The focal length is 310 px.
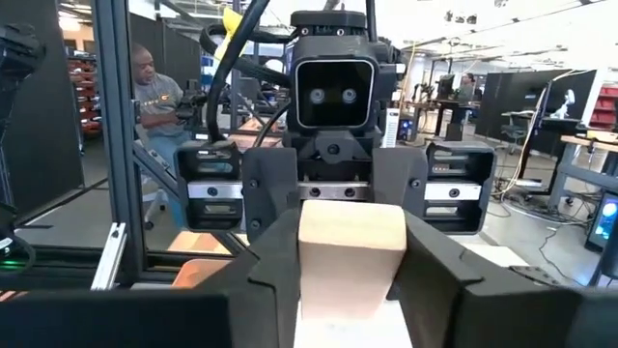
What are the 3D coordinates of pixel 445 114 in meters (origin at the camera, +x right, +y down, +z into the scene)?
(2.037, -0.879, 4.633)

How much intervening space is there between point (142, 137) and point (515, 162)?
476.7 cm

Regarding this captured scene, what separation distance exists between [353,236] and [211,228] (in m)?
0.126

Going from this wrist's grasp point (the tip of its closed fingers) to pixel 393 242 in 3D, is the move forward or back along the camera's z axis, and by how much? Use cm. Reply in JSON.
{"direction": "back", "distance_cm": 2.2}

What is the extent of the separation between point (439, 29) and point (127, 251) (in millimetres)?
5169

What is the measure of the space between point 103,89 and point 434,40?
5087 millimetres

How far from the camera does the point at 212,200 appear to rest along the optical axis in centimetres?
18.8

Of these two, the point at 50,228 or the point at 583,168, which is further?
the point at 583,168

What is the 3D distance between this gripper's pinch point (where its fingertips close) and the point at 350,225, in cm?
2.0

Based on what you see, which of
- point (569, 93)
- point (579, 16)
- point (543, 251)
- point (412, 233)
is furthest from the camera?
point (579, 16)

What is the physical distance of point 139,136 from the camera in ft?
1.524

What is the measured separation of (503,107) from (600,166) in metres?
1.279

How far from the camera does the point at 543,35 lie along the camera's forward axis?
172.70 inches

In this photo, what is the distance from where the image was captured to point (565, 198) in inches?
139.13

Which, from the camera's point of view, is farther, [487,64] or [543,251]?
[487,64]

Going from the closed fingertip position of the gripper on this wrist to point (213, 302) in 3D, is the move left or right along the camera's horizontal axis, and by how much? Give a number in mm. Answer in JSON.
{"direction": "left", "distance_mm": 21}

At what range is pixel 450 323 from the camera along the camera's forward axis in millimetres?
63

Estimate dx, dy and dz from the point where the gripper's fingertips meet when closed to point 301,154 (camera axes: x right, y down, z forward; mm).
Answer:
(-14, -30, 76)

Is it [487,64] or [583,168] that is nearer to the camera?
[583,168]

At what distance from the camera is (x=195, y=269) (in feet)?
1.540

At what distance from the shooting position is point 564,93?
3.611 m

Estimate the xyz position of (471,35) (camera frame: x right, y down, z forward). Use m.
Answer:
(2.454, -2.078, 4.672)

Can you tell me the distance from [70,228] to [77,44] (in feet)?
8.571

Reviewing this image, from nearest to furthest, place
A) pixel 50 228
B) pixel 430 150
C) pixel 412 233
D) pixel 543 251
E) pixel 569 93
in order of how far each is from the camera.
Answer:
pixel 412 233
pixel 430 150
pixel 50 228
pixel 543 251
pixel 569 93

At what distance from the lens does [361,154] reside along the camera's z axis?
0.600ft

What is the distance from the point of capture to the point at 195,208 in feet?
0.626

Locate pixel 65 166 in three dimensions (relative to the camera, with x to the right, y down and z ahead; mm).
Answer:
(-2007, -60, 2571)
